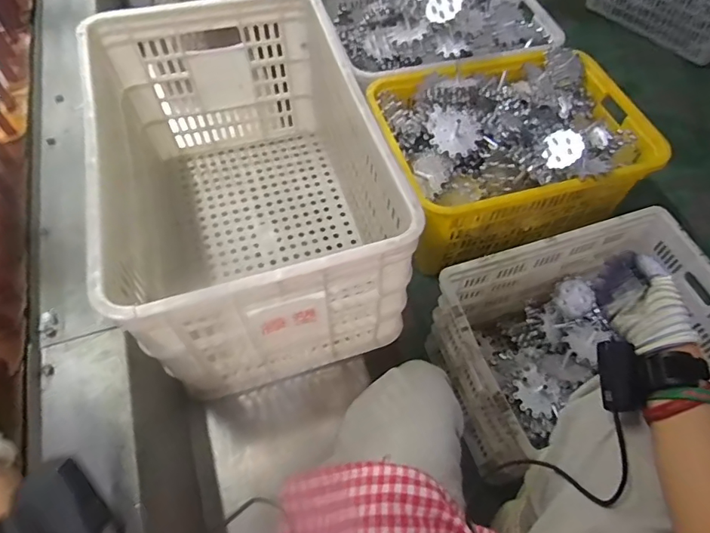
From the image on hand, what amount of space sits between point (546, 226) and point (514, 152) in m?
0.281

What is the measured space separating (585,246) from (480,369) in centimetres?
48.2

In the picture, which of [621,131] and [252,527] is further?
[621,131]

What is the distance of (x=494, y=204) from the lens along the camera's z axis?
4.107 feet

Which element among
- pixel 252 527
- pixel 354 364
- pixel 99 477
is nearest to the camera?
pixel 99 477

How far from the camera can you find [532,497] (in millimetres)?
676

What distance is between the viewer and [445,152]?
132.4cm

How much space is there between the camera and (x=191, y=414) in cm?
68.5

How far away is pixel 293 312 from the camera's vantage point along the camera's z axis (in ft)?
1.978

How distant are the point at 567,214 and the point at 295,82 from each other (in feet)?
2.991

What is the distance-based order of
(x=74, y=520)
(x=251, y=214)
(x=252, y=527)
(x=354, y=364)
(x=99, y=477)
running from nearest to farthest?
(x=74, y=520) → (x=99, y=477) → (x=252, y=527) → (x=354, y=364) → (x=251, y=214)

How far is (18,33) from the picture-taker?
0.824m

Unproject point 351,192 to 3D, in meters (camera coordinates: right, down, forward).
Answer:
(-0.003, -0.137, 0.903)

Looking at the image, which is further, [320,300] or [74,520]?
[320,300]

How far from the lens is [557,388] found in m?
1.183

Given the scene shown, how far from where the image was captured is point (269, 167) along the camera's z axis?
94.5 centimetres

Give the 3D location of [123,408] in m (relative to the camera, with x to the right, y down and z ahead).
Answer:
(-0.247, 0.154, 0.533)

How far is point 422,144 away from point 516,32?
2.007 ft

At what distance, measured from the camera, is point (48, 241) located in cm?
65.3

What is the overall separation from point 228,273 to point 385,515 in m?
0.459

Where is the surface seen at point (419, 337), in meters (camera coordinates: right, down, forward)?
(0.214, 0.229, 1.531)

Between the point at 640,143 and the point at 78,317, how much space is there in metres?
1.429

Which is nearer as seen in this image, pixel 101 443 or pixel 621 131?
pixel 101 443
